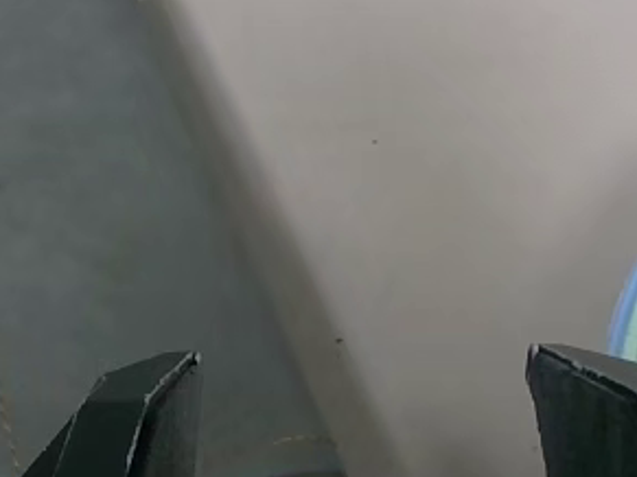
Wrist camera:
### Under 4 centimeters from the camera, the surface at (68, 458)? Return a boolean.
False

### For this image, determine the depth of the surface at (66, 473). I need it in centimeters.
6.3 centimeters

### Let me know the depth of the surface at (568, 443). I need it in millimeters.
84 millimeters

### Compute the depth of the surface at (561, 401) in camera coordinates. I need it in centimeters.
8.5 centimeters

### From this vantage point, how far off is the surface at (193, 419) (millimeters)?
96 millimeters

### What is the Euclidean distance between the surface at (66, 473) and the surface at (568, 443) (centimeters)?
4.8 centimeters

